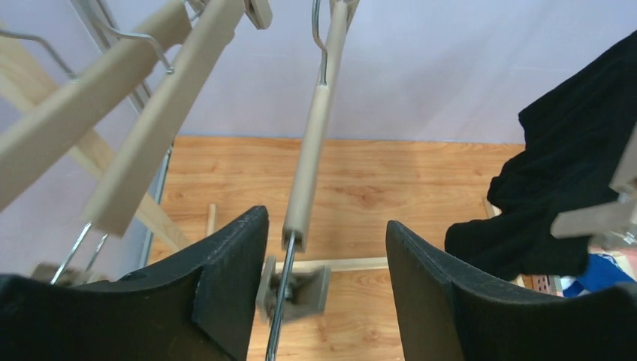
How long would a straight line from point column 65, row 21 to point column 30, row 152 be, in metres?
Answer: About 0.371 metres.
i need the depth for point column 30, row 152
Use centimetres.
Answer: I'd say 16.4 centimetres.
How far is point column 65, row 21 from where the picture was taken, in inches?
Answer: About 16.5 inches from the camera.
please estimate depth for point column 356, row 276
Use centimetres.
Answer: It's 62.2 centimetres away.
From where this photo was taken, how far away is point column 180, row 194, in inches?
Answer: Roughly 26.3 inches.
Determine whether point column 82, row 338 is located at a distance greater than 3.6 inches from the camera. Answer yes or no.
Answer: No
